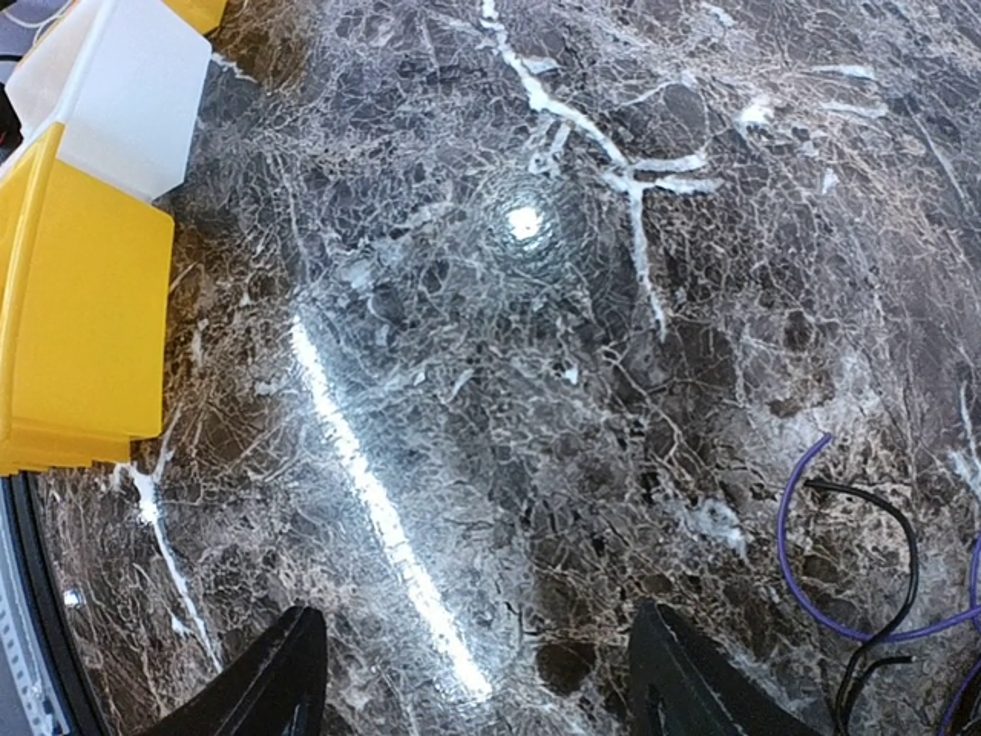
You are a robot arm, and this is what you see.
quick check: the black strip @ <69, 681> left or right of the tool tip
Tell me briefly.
Should be left.
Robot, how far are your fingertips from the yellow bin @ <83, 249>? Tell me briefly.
Around 7.4 in, I'd say.
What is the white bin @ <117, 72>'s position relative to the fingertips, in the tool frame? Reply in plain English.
Estimate: 6.3 in to the left, 5.2 in up and 5.7 in forward.
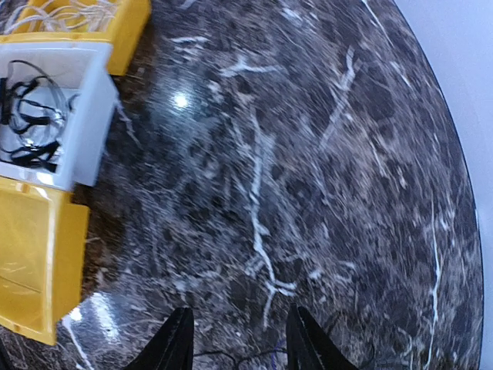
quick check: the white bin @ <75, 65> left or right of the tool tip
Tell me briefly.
Should be left.
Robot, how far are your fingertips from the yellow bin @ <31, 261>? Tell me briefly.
Around 9.6 in, I'd say.
